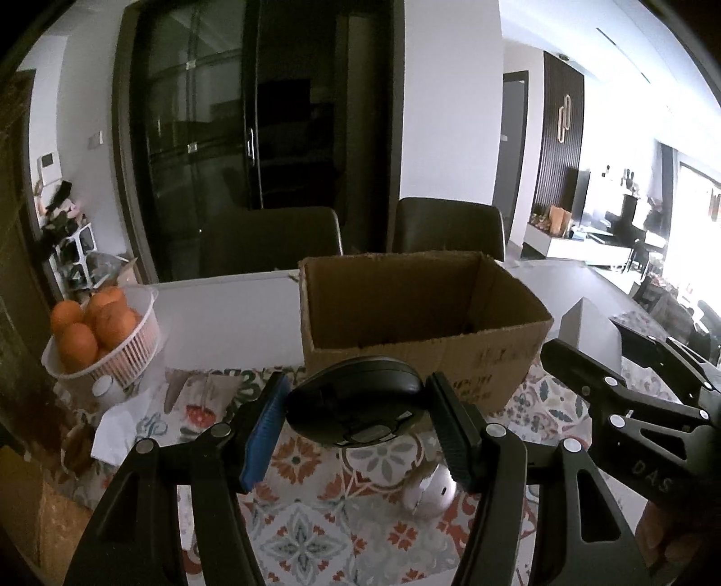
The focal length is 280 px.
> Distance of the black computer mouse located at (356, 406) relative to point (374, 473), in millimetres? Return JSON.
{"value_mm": 206}
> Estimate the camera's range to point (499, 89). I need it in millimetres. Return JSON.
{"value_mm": 1050}
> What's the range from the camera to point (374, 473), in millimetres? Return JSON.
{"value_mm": 249}
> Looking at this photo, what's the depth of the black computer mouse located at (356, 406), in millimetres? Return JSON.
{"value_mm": 95}
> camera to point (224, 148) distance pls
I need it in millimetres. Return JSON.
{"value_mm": 1161}
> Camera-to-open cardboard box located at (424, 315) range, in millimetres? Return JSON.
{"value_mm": 370}
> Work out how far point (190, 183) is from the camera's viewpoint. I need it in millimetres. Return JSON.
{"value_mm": 1227}
